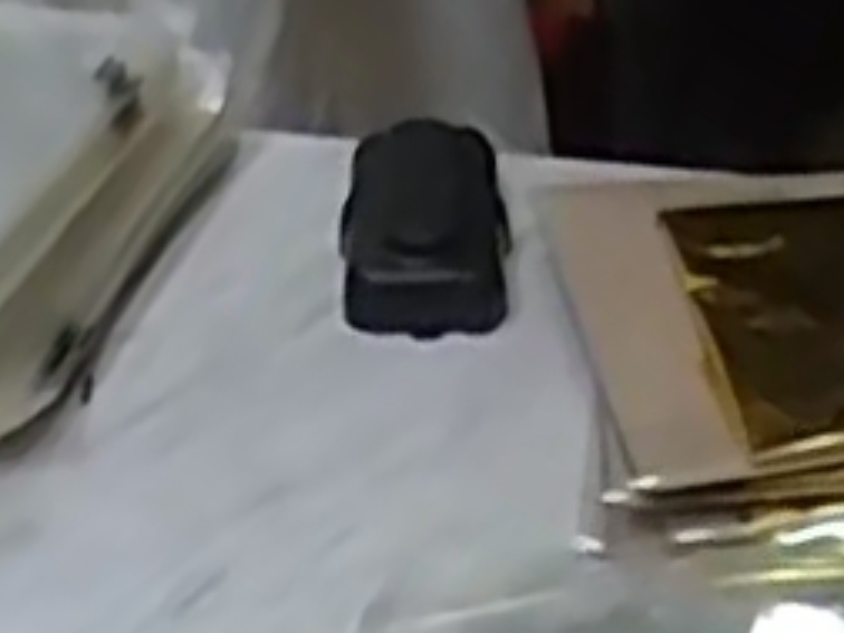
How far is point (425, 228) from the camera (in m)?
0.64
